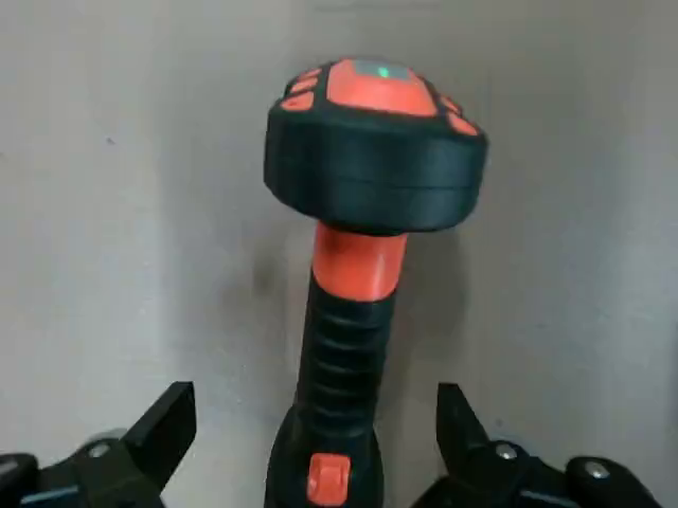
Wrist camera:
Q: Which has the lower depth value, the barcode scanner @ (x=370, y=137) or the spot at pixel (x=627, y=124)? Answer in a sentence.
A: From the camera's viewpoint, the closer of the barcode scanner @ (x=370, y=137) and the spot at pixel (x=627, y=124) is the barcode scanner @ (x=370, y=137).
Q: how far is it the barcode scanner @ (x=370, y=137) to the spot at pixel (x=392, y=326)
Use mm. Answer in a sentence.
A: The direct distance between the barcode scanner @ (x=370, y=137) and the spot at pixel (x=392, y=326) works out to 128 mm.
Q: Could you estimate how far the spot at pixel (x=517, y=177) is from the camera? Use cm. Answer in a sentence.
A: In this image, the depth of the spot at pixel (x=517, y=177) is roughly 20.6 cm.
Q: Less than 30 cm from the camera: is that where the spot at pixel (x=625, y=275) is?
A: Yep.
